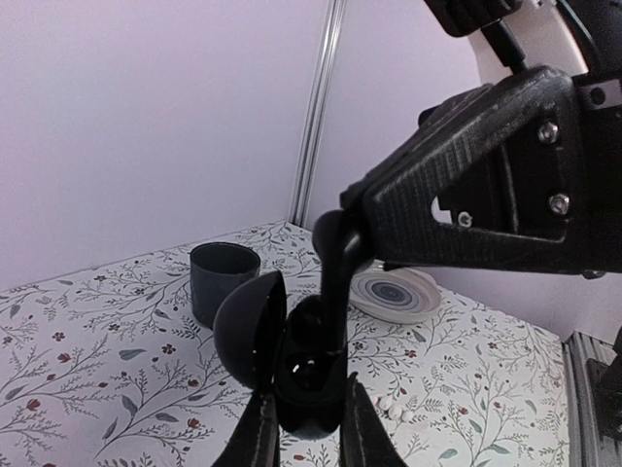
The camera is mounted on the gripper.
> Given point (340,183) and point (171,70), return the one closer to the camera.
Point (171,70)
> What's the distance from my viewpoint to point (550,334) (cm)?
50.8 cm
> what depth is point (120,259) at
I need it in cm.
50.4 cm
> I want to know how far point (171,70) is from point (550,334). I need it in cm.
83.5 cm
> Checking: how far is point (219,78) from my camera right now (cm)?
54.3 cm
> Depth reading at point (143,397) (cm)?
27.3 cm
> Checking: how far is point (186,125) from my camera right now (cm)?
52.6 cm
